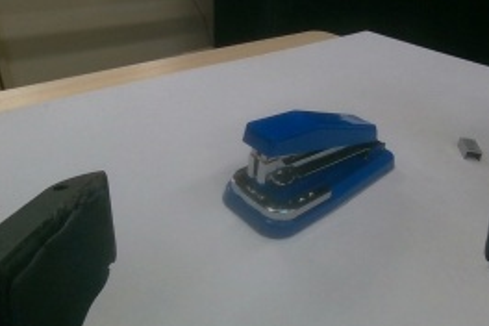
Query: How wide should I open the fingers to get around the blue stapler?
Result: approximately 7.1 cm
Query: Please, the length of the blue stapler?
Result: approximately 11.0 cm
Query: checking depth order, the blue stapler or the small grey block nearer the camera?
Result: the blue stapler
